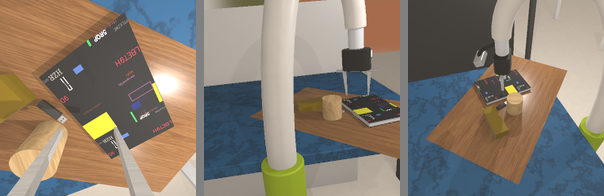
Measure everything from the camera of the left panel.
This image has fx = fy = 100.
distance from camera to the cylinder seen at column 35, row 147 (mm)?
About 116 millimetres
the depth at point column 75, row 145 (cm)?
About 19.2 centimetres
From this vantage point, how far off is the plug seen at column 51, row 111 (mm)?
About 155 millimetres
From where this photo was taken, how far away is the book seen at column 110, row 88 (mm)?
About 141 millimetres
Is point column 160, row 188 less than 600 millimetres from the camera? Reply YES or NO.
YES
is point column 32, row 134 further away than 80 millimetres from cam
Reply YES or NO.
YES
